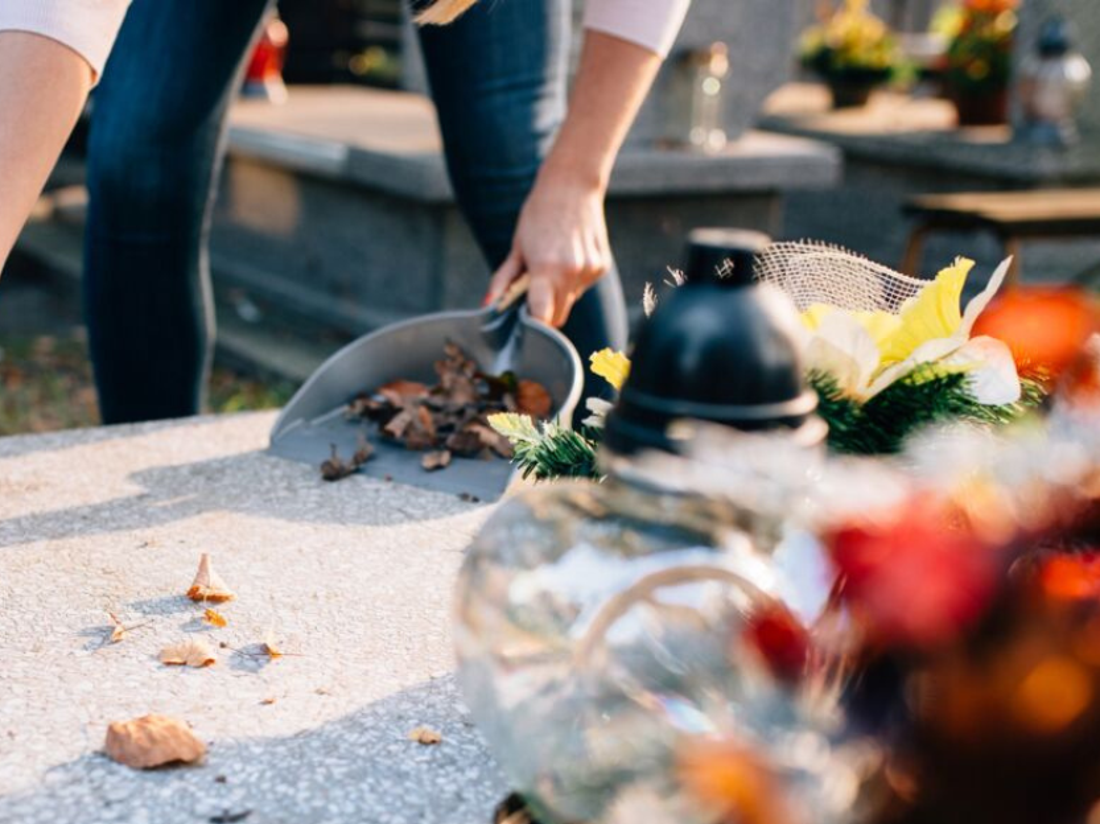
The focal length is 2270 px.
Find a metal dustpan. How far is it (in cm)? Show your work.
Location: (413, 362)
Edges: (268, 444), (569, 345)
Span in the image = √((569 − 268)² + (444 − 345)²) = 317 px
Physical span ≈ 24.6 cm
Depth = focal length × physical span / span in the image = 2270 × 24.6 / 317 = 176.2 cm
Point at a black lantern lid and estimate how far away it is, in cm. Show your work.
Location: (715, 351)
Edges: (654, 448), (770, 242)
Span in the image = √((770 − 654)² + (448 − 242)²) = 236 px
Physical span ≈ 10.5 cm
Depth = focal length × physical span / span in the image = 2270 × 10.5 / 236 = 101.0 cm
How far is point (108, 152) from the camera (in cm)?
180.2
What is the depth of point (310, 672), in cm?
131.4
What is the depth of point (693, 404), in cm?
100.8
